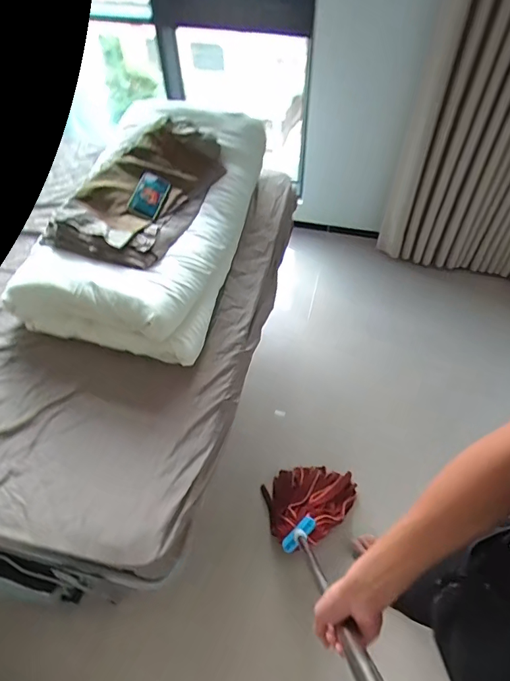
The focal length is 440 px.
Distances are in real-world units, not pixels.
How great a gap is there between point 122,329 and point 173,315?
13.6 cm

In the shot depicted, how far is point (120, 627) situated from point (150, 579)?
76.5 centimetres

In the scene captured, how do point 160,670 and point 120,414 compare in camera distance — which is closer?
point 120,414

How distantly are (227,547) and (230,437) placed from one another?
1.376ft

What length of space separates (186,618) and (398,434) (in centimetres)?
108.0

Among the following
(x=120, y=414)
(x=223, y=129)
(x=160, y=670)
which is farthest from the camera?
(x=160, y=670)

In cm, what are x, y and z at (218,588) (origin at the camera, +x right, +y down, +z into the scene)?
(-13.4, 91.0, 163.0)

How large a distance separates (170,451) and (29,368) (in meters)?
0.427

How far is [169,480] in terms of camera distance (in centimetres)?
96.5

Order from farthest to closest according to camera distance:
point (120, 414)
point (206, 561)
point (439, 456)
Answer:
point (439, 456) > point (206, 561) > point (120, 414)

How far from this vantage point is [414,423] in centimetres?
185.9

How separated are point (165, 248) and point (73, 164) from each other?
2.424 feet

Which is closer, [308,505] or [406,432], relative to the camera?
[308,505]

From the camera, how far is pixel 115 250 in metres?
1.074

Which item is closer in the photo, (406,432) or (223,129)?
(223,129)

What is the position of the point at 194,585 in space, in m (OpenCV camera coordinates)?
(-0.220, 0.895, 1.623)

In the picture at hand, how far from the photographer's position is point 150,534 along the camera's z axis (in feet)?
3.003

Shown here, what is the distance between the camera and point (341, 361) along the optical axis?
1.860m

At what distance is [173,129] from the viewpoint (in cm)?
129.6

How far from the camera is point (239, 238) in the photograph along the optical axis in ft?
4.554

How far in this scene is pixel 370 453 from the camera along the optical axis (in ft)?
6.323

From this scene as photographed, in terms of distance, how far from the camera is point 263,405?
1.889 metres

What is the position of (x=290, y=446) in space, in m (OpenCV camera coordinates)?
(0.154, 0.454, 1.909)
